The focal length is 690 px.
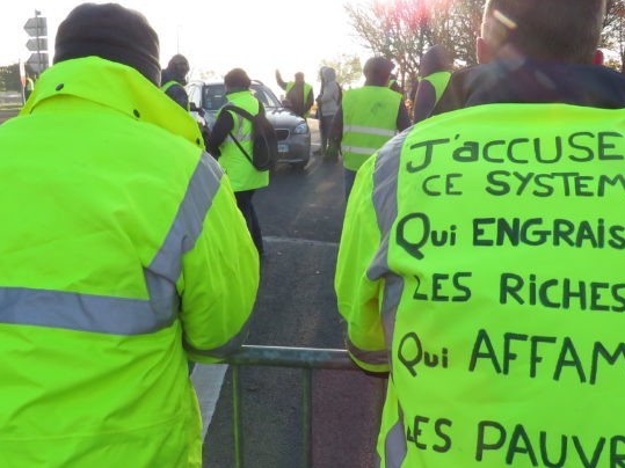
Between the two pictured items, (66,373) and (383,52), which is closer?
(66,373)

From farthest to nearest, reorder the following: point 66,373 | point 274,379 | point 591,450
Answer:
point 274,379 > point 66,373 > point 591,450

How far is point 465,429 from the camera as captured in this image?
1191 millimetres

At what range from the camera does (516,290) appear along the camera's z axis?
46.3 inches

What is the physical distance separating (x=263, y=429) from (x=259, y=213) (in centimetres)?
571

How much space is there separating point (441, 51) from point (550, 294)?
6.19 m

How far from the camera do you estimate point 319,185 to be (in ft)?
37.5

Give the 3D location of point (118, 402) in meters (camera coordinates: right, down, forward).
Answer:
(-0.40, 0.34, 1.41)

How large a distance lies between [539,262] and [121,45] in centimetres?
125

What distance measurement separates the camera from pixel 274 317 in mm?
5503

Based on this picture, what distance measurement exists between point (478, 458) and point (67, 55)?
1478 millimetres

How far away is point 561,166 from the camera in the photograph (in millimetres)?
1265

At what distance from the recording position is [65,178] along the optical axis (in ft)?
4.60

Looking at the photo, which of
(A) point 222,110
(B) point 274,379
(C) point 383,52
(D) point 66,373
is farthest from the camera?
(C) point 383,52

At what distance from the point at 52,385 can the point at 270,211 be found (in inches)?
320

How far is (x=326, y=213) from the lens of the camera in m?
9.31

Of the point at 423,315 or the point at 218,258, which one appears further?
the point at 218,258

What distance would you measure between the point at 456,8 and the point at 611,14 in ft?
21.7

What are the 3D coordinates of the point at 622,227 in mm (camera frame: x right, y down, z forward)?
(542, -11, 1211)

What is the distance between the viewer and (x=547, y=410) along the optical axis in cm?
116

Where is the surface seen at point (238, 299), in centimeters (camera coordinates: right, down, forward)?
(-18, 16, 165)

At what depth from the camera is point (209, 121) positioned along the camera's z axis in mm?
13326

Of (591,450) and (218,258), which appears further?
(218,258)
